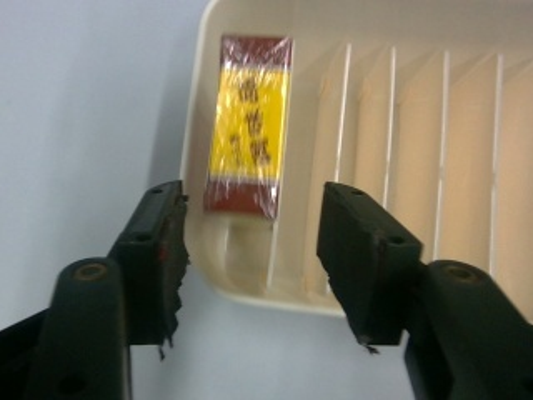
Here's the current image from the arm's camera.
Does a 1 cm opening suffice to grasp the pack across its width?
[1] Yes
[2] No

[2]

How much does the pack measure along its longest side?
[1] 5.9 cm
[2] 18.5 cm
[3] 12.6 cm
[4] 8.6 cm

[1]

